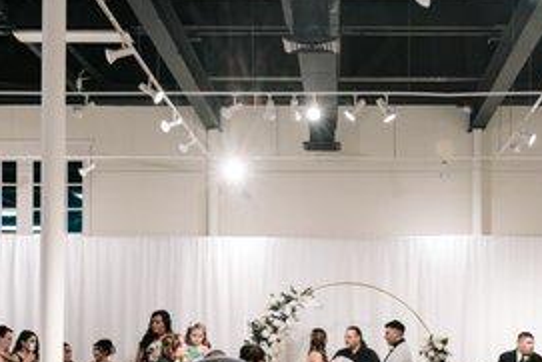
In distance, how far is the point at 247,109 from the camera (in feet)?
61.1

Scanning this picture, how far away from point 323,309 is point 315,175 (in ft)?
7.29

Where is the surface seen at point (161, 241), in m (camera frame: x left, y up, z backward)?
(1.41, -0.77, -17.46)

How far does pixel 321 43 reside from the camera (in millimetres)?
12330

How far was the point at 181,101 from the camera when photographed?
18.2 metres

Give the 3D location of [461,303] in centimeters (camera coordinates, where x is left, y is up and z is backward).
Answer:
(-242, -155, -1706)

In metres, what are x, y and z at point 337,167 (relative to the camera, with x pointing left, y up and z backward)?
(-0.90, 0.19, -18.53)

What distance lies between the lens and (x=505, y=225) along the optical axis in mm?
18316

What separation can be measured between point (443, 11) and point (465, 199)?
4.83m

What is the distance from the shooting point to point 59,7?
29.7 ft

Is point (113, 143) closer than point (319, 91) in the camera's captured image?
No

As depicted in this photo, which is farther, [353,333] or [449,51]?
[449,51]

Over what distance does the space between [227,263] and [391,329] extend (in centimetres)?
431

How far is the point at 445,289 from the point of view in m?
17.1

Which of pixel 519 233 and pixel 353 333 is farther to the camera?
pixel 519 233

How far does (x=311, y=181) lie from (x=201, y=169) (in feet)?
4.94

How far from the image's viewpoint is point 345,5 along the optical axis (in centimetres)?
1433

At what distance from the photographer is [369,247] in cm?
1722

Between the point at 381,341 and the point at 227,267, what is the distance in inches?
85.8

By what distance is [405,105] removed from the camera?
18527mm

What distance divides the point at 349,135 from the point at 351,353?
579cm
